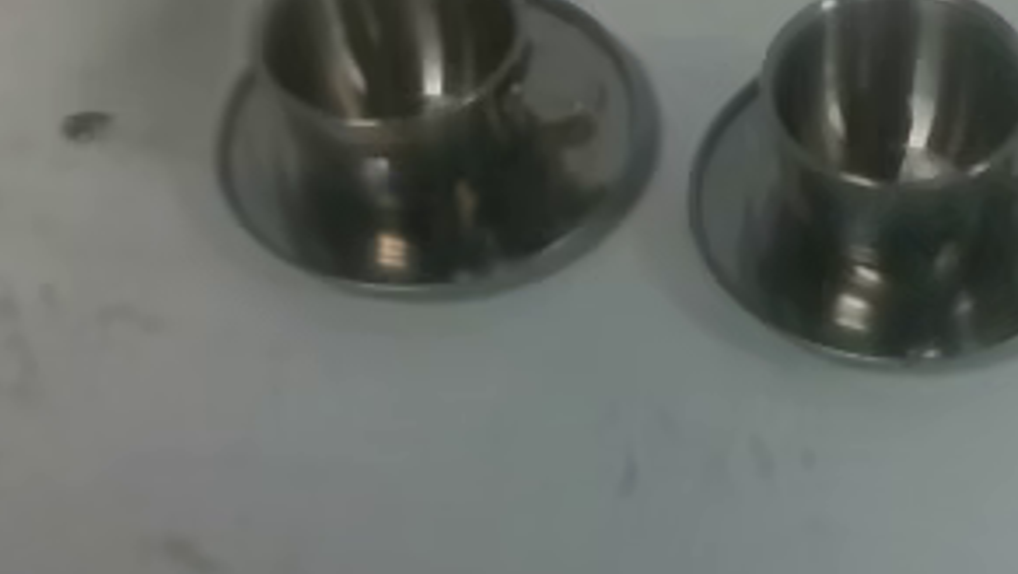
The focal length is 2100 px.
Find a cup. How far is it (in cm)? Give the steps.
Pixel: (918, 120)
Edge pixels: (809, 229), (1006, 25)
Span in the image = √((1006 - 809)² + (229 - 25)²) = 284 px
Real span ≈ 6.1 cm
Depth = focal length · real span / span in the image = 2100 · 6.1 / 284 = 45.1 cm
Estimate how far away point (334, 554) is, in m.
0.41
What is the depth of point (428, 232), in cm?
44.7
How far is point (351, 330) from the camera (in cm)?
44.6
